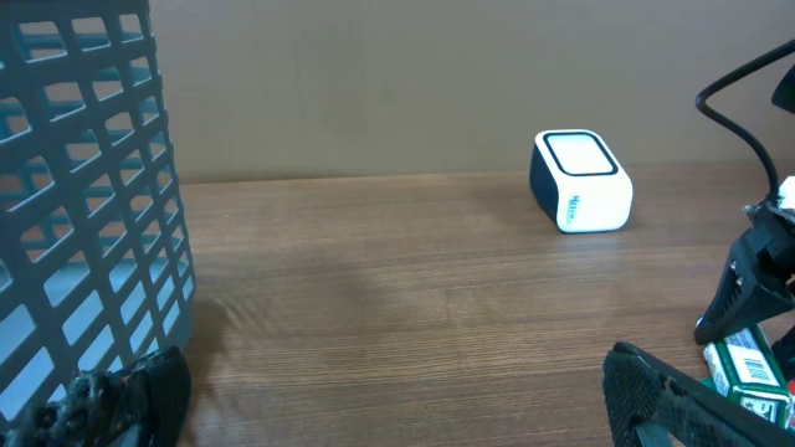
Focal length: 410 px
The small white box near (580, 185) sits 44.8 centimeters from the camera.
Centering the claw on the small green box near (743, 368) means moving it 22.3 centimeters right and 12.5 centimeters down.
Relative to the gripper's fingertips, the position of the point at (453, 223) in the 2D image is higher.
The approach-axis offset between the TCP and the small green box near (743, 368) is 12.1 centimeters.
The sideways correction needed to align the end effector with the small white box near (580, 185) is 20.1 centimeters right.
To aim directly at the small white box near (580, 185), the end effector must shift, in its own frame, down.
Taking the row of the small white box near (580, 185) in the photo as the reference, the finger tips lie below it.
